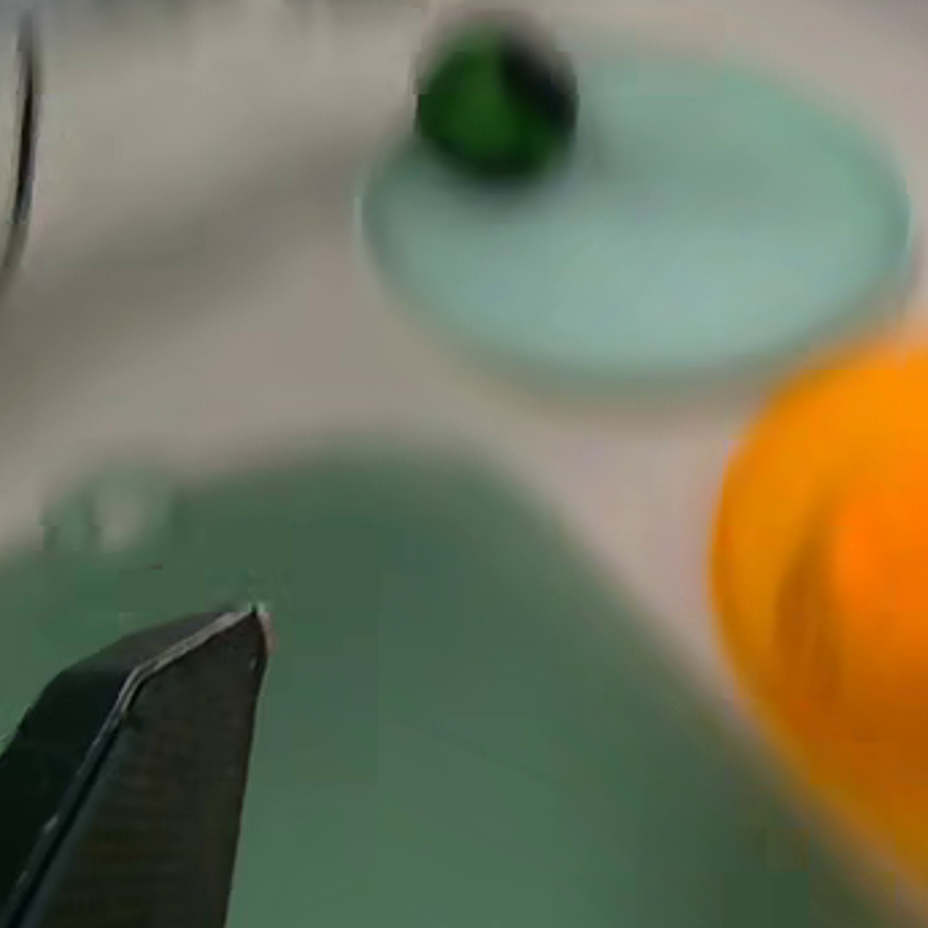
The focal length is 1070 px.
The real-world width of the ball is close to 62 mm.
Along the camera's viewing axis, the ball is 401 mm out.
